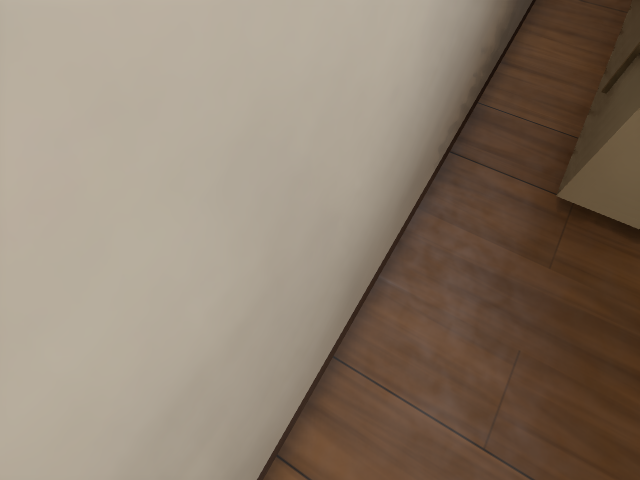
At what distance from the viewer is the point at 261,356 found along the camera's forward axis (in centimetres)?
24.3

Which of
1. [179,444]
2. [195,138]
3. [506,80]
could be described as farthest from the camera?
[506,80]

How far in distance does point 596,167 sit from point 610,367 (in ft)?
1.136

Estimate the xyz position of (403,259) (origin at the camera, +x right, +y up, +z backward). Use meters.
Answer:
(0.169, -0.039, -0.738)

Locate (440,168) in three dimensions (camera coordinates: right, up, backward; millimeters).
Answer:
(275, 163, -835)

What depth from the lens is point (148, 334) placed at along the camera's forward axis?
11.6 cm

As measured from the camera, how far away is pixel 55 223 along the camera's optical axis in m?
0.071

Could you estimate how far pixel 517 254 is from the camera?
0.732m

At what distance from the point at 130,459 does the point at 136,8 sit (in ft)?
0.515

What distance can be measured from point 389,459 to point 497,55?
2.711ft

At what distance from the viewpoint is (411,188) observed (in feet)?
1.765

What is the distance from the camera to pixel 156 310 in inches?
4.49

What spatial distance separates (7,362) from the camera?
76 mm

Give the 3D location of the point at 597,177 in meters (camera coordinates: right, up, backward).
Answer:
(0.494, 0.111, -0.650)

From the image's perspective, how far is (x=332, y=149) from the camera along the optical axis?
0.184 m

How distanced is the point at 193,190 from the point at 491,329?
27.06 inches

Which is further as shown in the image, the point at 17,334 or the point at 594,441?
the point at 594,441

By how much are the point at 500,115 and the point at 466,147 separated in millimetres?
139

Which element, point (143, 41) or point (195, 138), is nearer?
point (143, 41)

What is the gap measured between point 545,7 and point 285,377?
1299 mm

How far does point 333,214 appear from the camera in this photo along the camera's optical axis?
239 mm

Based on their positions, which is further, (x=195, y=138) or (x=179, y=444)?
(x=179, y=444)

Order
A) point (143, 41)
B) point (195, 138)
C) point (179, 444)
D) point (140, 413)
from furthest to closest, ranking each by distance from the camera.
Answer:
point (179, 444)
point (140, 413)
point (195, 138)
point (143, 41)
